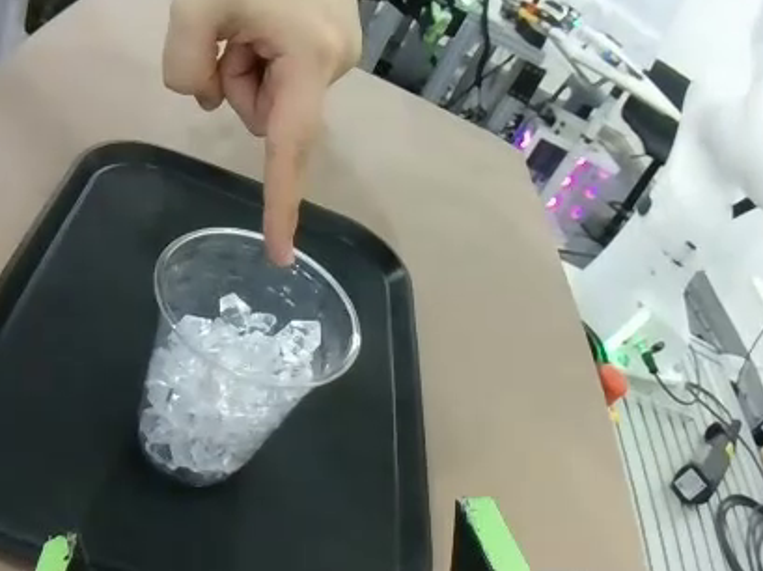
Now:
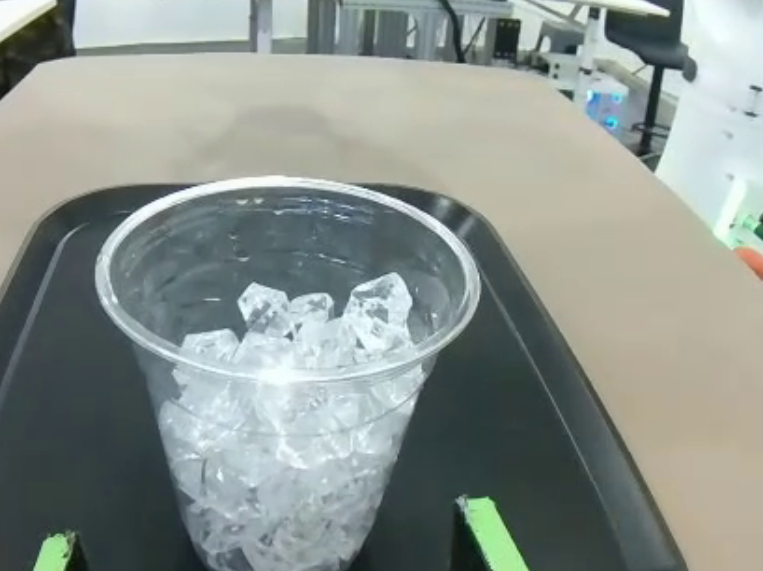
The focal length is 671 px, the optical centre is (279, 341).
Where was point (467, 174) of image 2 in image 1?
[421, 227]
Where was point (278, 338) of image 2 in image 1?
[236, 333]
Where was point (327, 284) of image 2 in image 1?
[276, 311]
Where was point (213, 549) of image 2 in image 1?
[152, 439]
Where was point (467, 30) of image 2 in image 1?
[495, 58]
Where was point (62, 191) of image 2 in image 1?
[103, 124]
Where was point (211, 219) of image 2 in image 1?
[224, 250]
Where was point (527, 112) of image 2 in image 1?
[491, 187]
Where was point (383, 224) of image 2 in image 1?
[322, 290]
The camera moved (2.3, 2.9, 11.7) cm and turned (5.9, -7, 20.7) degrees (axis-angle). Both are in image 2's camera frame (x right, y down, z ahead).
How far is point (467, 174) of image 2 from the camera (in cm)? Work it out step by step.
Same point in image 1: (421, 227)
Lens distortion: too large to triangulate
Estimated depth ~ 46.3 cm
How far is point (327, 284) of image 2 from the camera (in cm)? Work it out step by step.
Same point in image 1: (276, 311)
Lens distortion: small
Without the rotation = (276, 311) rotated by (-5.9, 7, -20.7) degrees = (359, 367)
Disparity in y = 367 - 284 = 83 px
Pixels from centre = 367 - 341 = 26 px
Depth = (focal length * move down - pixels from centre * move ahead) / disparity = (671 * 2.9 - 26 * 11.7) / 83 = (1945.9 - 304.2) / 83 = 1641.7 / 83 = 19.8 cm
